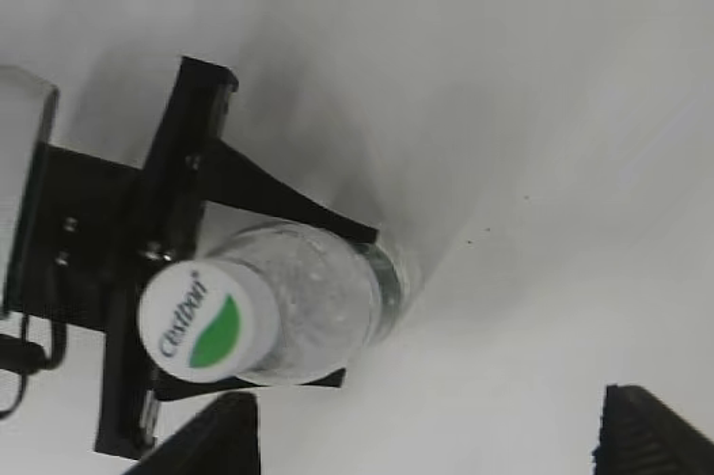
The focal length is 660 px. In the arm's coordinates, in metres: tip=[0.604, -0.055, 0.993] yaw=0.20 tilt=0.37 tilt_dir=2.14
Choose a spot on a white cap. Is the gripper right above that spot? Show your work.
White cap: pixel (209, 318)
Going straight down, the gripper lands at: (483, 316)
Error right in the picture ≈ -0.061 m
Error up in the picture ≈ 0.017 m
Picture right, in the arm's axes = (cos(yaw), sin(yaw)) = (cos(0.20), sin(0.20)) = (0.980, 0.199)
Picture up, in the arm's axes = (-sin(yaw), cos(yaw)) = (-0.199, 0.980)
Move = error right × picture right + error up × picture up = -0.061 × (0.980, 0.199) + 0.017 × (-0.199, 0.980) = (-0.063, 0.005) m
Goal = tip + move = (0.604, -0.055) + (-0.063, 0.005) = (0.541, -0.050) m
Distance to move = √((-0.063)² + 0.005²) = 0.063 m
Lined up (within 0.02 m)? 0.063 ≥ 0.02, so no
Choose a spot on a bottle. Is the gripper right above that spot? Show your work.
Bottle: pixel (278, 308)
Going straight down, the gripper lands at: (483, 316)
Error right in the picture ≈ -0.050 m
Error up in the picture ≈ 0.018 m
Picture right, in the arm's axes = (cos(yaw), sin(yaw)) = (cos(0.20), sin(0.20)) = (0.980, 0.199)
Picture up, in the arm's axes = (-sin(yaw), cos(yaw)) = (-0.199, 0.980)
Move = error right × picture right + error up × picture up = -0.050 × (0.980, 0.199) + 0.018 × (-0.199, 0.980) = (-0.053, 0.008) m
Goal = tip + move = (0.604, -0.055) + (-0.053, 0.008) = (0.551, -0.047) m
Distance to move = √((-0.053)² + 0.008²) = 0.054 m
Lined up (within 0.02 m)? 0.054 ≥ 0.02, so no
